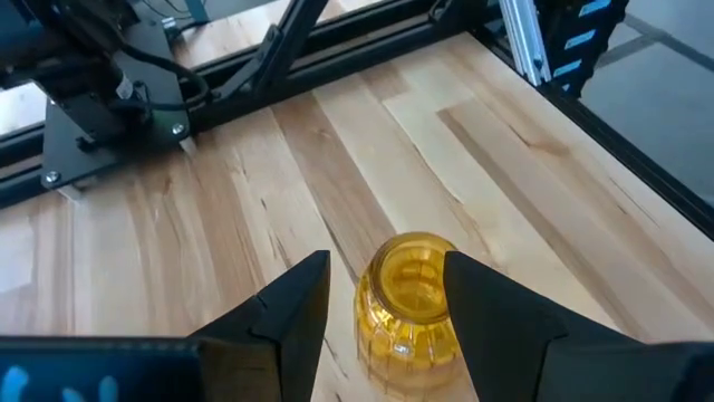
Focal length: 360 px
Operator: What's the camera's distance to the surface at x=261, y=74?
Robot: 330 mm
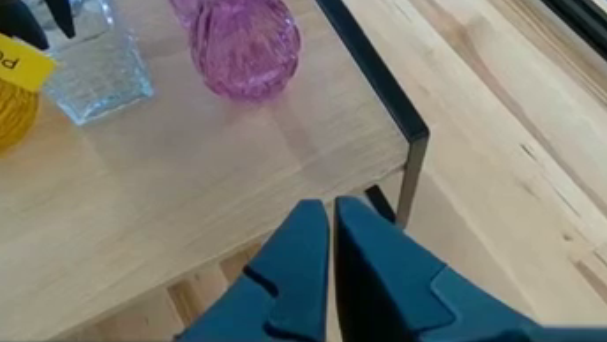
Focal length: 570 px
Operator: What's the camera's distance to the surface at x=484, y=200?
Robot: 454 mm
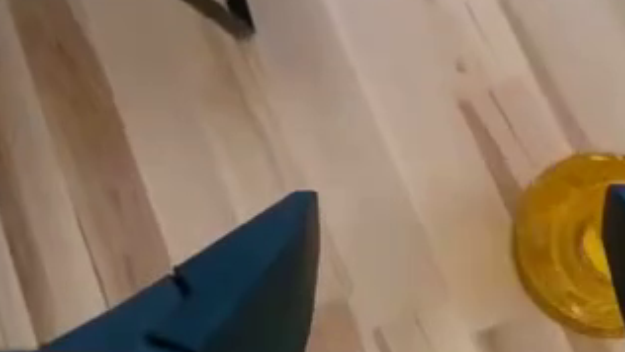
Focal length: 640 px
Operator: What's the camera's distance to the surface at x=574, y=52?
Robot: 324 mm
